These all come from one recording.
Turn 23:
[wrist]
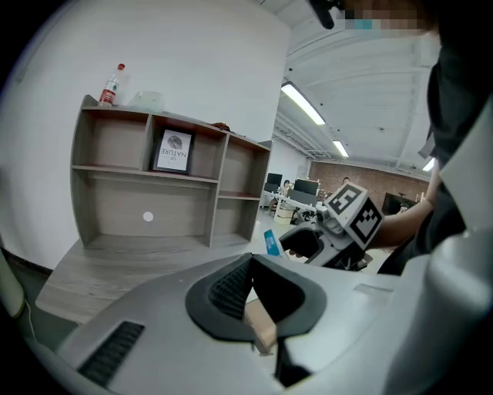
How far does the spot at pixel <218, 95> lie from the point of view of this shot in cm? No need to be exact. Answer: 49 cm
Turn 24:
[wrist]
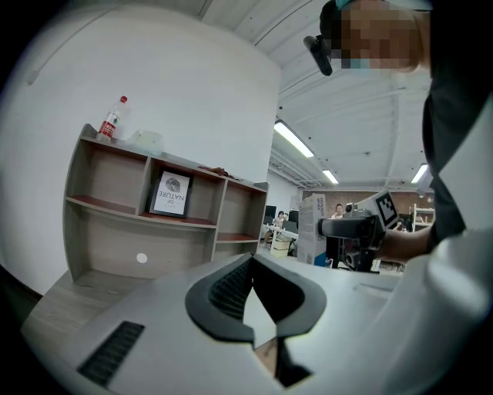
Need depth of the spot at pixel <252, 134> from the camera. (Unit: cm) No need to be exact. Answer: 74 cm
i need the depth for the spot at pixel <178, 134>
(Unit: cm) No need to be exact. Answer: 48 cm
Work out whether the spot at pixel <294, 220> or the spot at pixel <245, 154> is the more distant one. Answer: The spot at pixel <294, 220>
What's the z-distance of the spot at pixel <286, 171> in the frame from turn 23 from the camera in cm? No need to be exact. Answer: 465 cm
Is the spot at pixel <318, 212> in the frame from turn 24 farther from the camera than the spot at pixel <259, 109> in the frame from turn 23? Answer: No
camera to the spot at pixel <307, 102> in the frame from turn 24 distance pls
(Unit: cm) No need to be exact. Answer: 154 cm
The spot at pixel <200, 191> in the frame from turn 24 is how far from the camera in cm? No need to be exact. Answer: 56 cm
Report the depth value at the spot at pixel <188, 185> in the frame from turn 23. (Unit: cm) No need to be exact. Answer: 54 cm
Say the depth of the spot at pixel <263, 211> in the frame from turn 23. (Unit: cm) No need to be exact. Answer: 397 cm
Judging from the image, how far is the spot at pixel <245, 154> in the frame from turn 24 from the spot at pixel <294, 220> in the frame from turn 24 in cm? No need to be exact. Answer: 249 cm
